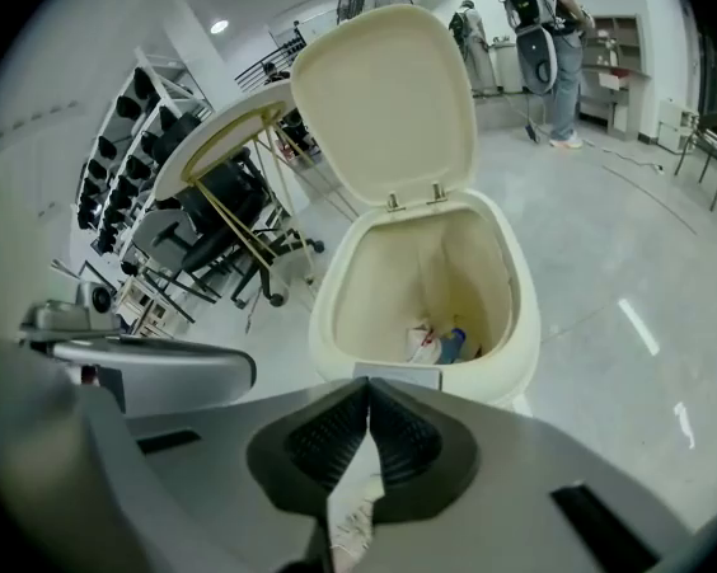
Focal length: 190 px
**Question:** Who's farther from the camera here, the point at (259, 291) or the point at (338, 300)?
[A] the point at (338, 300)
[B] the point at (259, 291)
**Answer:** [B] the point at (259, 291)

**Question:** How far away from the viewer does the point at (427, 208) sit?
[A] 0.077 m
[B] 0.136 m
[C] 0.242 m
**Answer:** [C] 0.242 m

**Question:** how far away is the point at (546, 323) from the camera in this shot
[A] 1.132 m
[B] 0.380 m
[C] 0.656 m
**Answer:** [B] 0.380 m

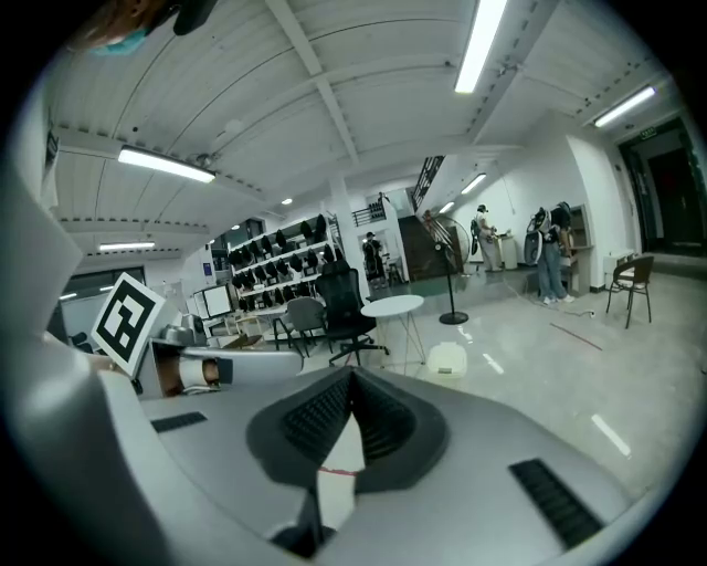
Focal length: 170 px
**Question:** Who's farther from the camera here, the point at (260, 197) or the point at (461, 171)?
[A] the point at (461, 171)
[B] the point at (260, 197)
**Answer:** [A] the point at (461, 171)

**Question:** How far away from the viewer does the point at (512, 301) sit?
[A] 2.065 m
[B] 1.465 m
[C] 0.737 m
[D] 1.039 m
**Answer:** [A] 2.065 m

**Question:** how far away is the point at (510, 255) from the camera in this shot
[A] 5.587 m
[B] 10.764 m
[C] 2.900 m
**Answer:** [C] 2.900 m

